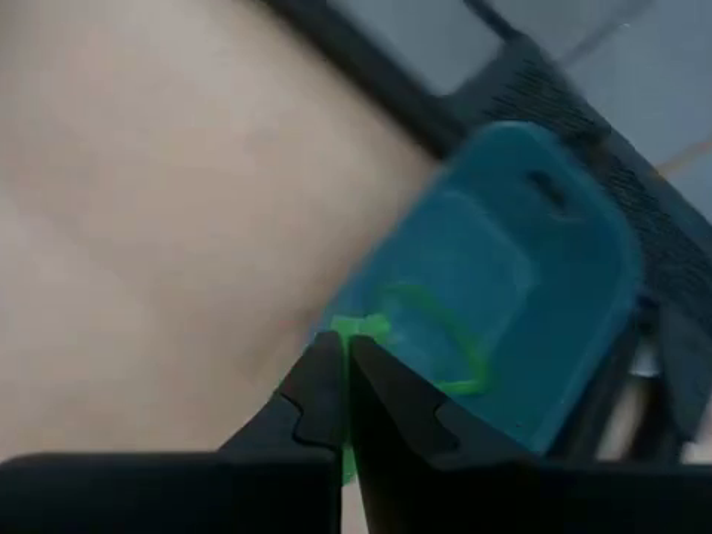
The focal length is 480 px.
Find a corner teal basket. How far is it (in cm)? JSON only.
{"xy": [499, 281], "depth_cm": 26.8}
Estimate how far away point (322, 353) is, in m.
0.092
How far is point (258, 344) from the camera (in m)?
0.226
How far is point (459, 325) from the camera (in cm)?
25.6
